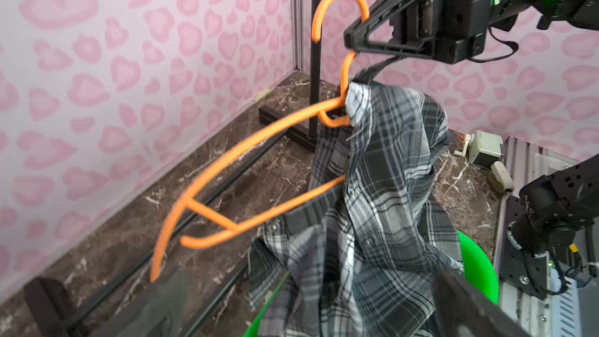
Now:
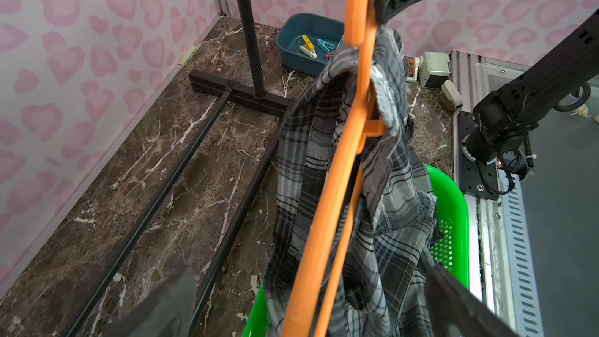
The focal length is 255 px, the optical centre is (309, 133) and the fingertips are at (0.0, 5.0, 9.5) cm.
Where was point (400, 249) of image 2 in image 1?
[414, 297]
